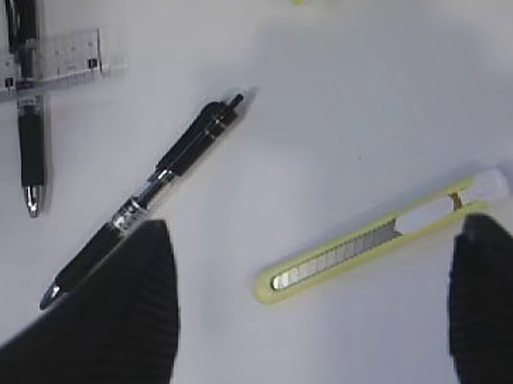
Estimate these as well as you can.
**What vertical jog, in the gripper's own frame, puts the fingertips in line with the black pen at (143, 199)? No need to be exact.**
down 12 cm

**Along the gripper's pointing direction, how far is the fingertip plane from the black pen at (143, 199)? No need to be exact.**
20 cm

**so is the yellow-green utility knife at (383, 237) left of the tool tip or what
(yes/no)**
no

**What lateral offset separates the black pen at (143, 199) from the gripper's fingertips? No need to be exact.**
left 8 cm

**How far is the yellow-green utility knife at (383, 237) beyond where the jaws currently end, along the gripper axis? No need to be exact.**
16 cm

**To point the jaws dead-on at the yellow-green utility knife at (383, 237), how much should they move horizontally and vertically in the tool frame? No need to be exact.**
right 4 cm, then down 12 cm

